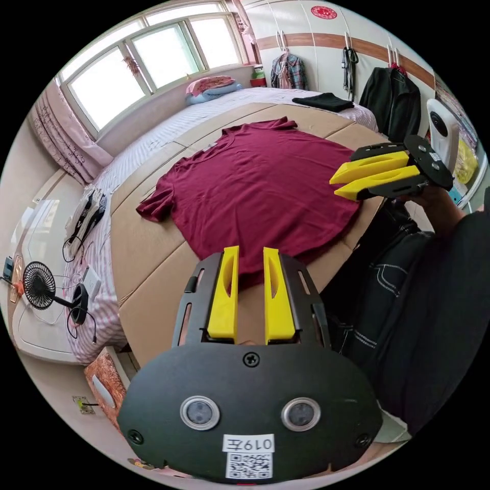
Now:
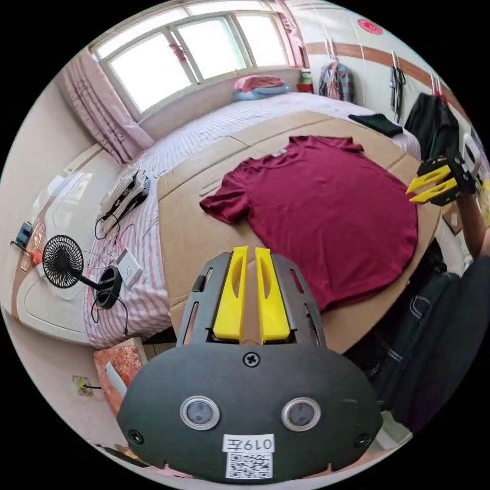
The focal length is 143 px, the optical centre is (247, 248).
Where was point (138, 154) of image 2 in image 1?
[98, 173]
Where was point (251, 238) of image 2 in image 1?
[174, 231]
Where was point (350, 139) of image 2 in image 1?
[284, 118]
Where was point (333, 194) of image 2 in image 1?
[252, 172]
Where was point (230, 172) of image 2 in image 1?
[164, 175]
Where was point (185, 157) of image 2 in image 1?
[135, 169]
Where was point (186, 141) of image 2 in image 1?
[138, 153]
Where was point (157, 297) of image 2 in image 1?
[112, 302]
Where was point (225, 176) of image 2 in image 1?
[159, 180]
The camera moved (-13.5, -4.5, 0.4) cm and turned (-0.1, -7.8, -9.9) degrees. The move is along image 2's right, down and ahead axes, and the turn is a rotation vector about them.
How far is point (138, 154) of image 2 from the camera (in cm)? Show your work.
In image 1: (98, 173)
Lens distortion: too large to triangulate
Estimated depth ≈ 130.9 cm
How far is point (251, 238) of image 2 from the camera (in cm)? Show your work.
In image 1: (174, 231)
Lens distortion: too large to triangulate
Estimated depth ≈ 33.9 cm
